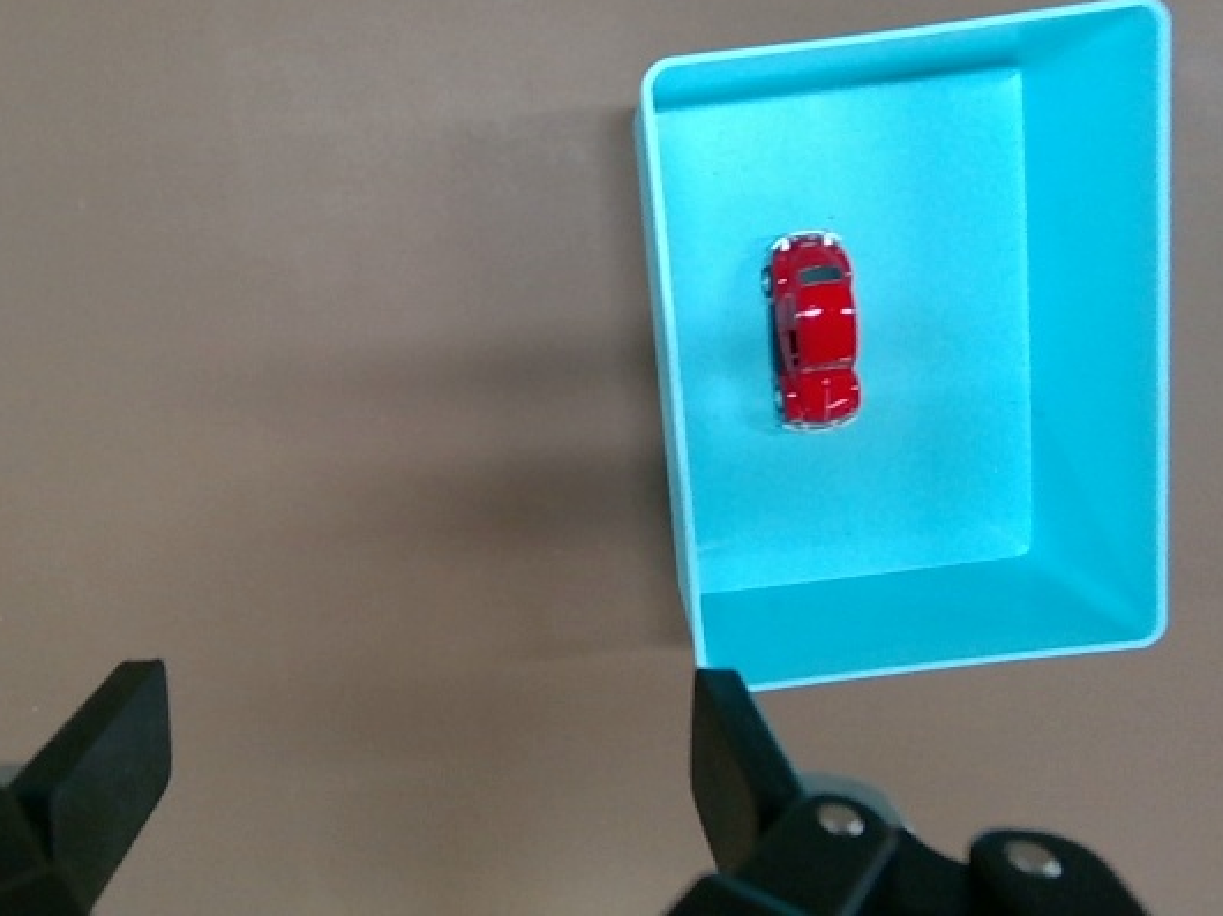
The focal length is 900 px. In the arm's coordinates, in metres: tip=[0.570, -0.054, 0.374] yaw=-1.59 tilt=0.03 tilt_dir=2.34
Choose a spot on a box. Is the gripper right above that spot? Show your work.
Box: pixel (663, 340)
Spot straight below the gripper: (487, 379)
Offset right in the picture: about 0.095 m
Offset up in the picture: about 0.028 m
Picture right, in the arm's axes = (cos(yaw), sin(yaw)) = (cos(-1.59), sin(-1.59)) = (-0.019, -1.000)
Picture up, in the arm's axes = (-sin(yaw), cos(yaw)) = (1.000, -0.019)
Move = offset right * picture right + offset up * picture up = 0.095 * (-0.019, -1.000) + 0.028 * (1.000, -0.019) = (0.026, -0.096) m
New position = tip + move = (0.570, -0.054) + (0.026, -0.096) = (0.596, -0.150) m
Length of the move = sqrt(0.026^2 + (-0.096)^2) = 0.099 m
Lined up (within 0.02 m)? 0.099 >= 0.02, so no
